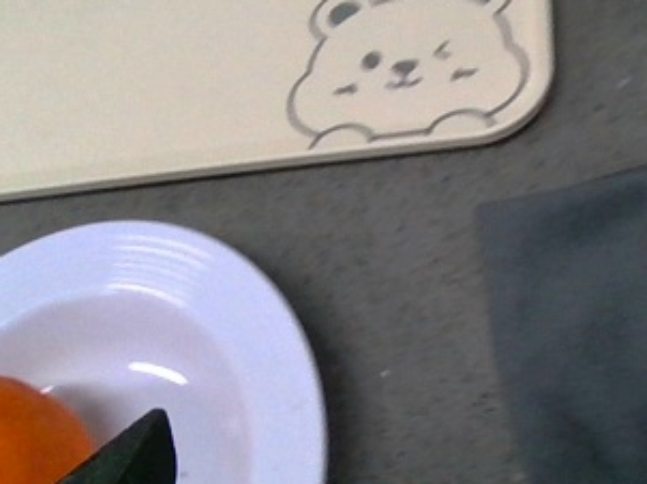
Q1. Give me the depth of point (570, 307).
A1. It's about 309 mm away.

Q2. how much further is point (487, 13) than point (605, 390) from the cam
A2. About 113 mm further away.

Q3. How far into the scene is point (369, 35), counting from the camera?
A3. It's 423 mm away.

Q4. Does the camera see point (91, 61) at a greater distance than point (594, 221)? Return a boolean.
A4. true

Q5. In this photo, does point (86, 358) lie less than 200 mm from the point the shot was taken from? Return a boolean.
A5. false

